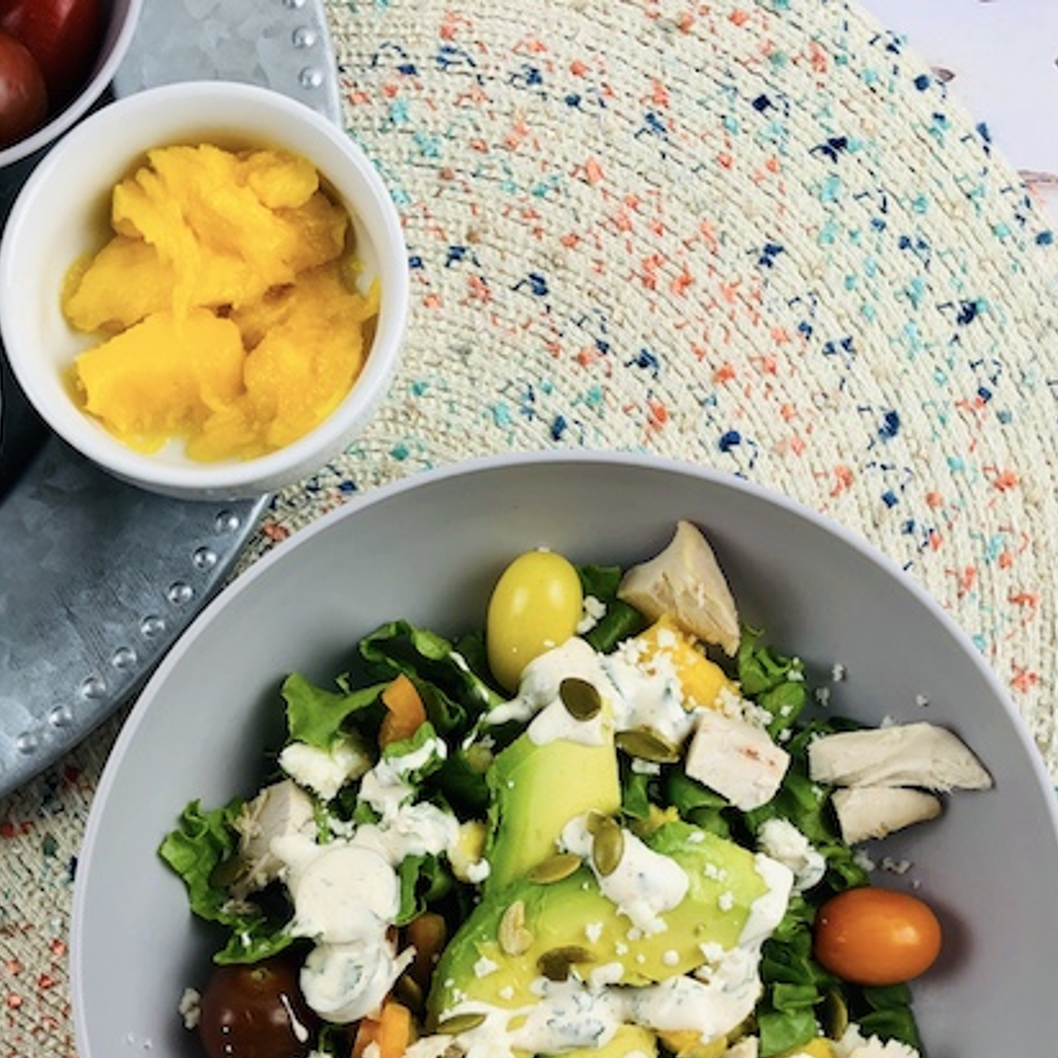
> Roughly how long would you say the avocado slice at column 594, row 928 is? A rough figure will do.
Maybe 3 in.
